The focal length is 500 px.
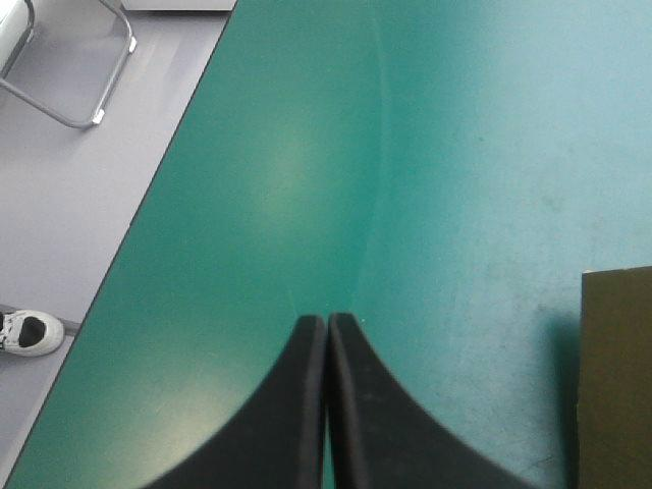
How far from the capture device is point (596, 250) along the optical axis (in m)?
0.354

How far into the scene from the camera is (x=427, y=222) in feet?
1.249

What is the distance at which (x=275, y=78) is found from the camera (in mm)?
462

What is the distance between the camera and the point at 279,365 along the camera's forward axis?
92 millimetres

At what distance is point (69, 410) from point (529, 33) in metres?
0.472

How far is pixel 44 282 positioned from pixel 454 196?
788mm

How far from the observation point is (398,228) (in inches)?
15.04

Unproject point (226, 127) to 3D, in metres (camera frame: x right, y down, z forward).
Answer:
(-0.084, -0.081, 0.446)

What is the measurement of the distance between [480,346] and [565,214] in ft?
0.386

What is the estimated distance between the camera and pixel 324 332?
0.105m

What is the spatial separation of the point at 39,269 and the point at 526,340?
856 mm

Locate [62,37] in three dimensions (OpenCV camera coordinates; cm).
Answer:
(-57.8, -40.6, 113.5)

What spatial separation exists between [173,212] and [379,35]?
0.807ft

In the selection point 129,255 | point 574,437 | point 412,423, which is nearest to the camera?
point 412,423

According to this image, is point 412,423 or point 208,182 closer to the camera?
point 412,423

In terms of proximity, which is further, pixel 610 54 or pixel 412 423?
pixel 610 54

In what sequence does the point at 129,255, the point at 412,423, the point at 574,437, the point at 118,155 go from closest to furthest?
1. the point at 412,423
2. the point at 574,437
3. the point at 129,255
4. the point at 118,155

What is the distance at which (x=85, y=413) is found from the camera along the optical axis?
35.5 centimetres

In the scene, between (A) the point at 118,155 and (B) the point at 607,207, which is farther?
(A) the point at 118,155

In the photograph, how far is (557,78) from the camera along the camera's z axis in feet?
1.371

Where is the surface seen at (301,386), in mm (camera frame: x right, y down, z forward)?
(-4, 28, 84)

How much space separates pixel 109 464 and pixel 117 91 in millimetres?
878

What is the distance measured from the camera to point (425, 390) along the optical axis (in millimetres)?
331
